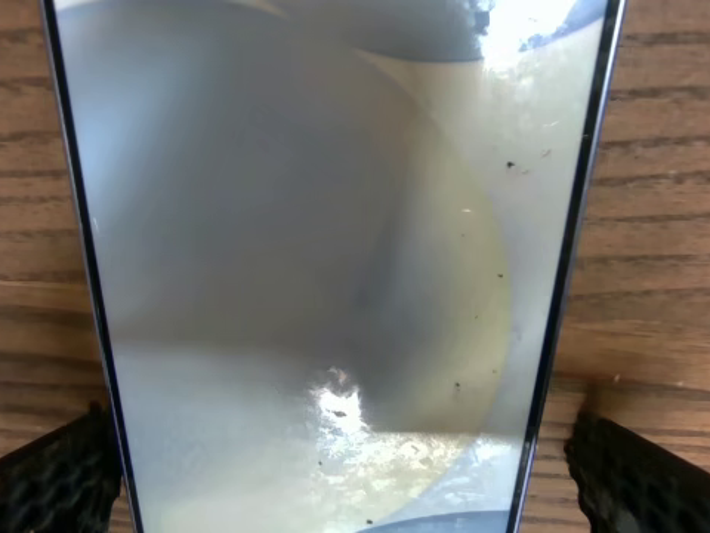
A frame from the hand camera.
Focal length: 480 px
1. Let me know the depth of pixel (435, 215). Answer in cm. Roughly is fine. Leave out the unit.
7
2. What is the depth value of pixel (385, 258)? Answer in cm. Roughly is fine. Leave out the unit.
7
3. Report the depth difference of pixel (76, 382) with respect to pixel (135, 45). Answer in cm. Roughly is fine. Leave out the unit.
3
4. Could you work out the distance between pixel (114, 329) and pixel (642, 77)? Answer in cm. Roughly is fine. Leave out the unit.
9
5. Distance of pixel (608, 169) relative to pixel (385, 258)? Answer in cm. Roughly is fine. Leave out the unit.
4
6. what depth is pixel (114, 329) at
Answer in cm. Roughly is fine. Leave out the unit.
8
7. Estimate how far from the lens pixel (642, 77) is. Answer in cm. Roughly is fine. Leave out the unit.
7
